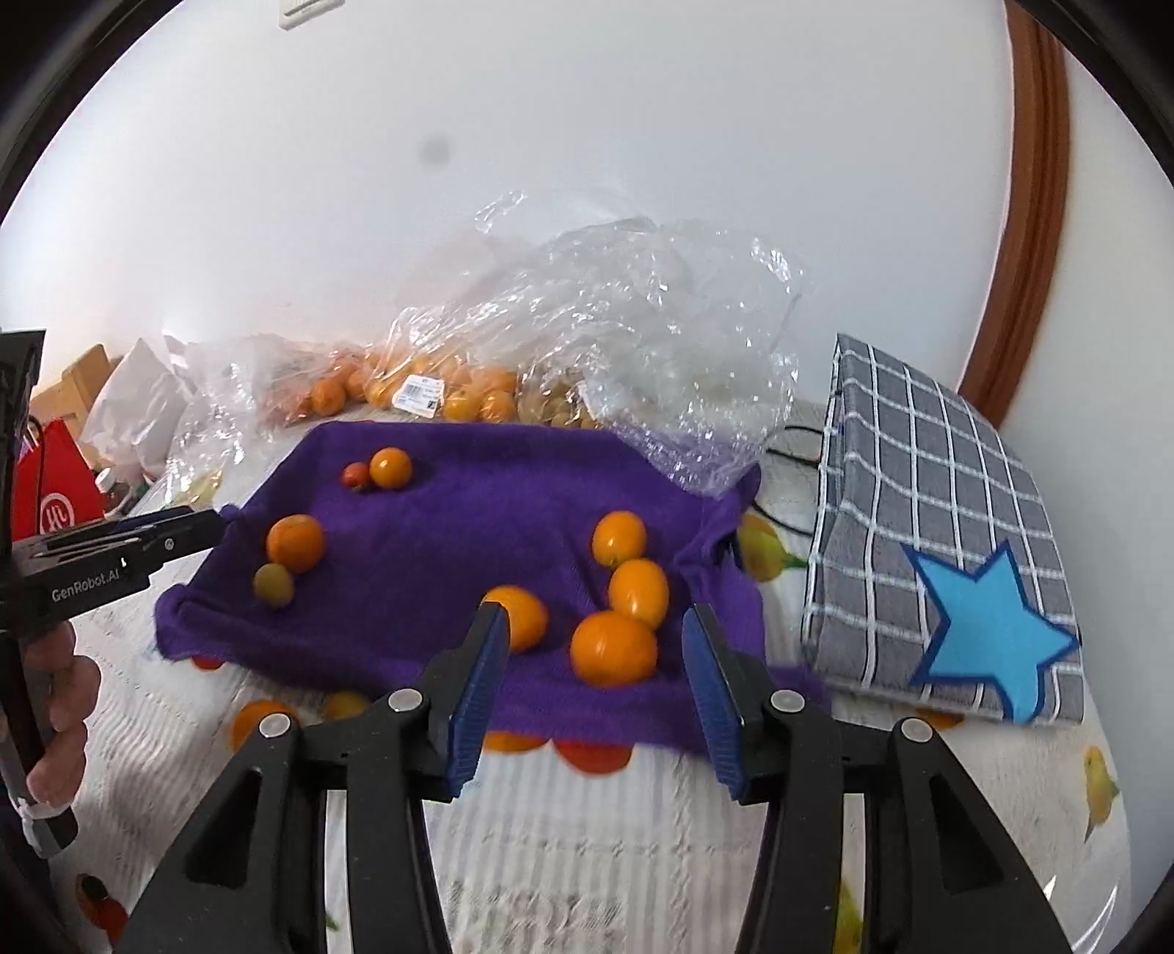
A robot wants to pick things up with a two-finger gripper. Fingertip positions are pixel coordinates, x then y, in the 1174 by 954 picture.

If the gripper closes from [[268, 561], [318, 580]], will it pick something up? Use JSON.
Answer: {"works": true}

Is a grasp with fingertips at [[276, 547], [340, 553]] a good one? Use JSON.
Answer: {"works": true}

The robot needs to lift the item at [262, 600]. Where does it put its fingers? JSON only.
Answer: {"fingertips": [[260, 619], [326, 528]]}

